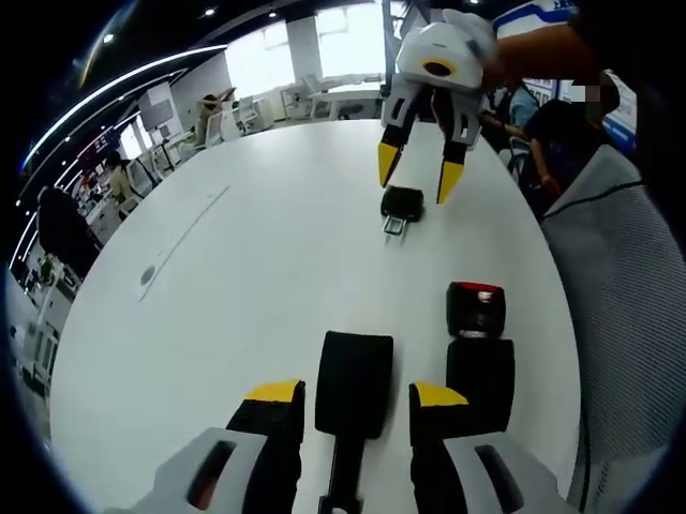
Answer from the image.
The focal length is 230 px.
Question: Give me the depth of the spot at pixel <434, 316>.
Answer: Around 7.6 inches.

Question: Ranking the spot at pixel <520, 216> and the spot at pixel <256, 375> by distance from the camera, which comes out farther?
Answer: The spot at pixel <520, 216>.

Question: What's the z-distance of the spot at pixel <180, 327> from the camera?
Answer: Around 8.1 inches.

Question: Can you measure the spot at pixel <274, 263> to the spot at pixel <261, 117>?
Answer: Around 162.0 inches.

Question: Would you say the spot at pixel <337, 341> is behind the spot at pixel <274, 263>, depth-wise, from the camera's view? Reply YES or NO.
Answer: NO.

